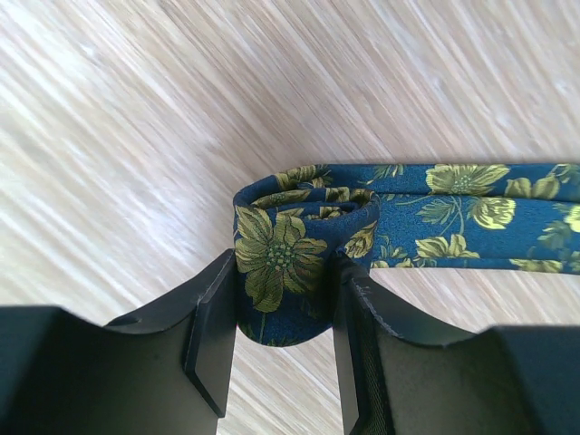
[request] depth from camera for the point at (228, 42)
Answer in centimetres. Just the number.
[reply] 16.3
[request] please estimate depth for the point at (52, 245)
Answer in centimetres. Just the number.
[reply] 17.4
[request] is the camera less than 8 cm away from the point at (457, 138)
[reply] No.
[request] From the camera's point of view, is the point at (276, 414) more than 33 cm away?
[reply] No.
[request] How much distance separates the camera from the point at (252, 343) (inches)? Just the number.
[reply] 7.8
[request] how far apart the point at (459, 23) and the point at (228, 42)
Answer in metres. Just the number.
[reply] 0.113
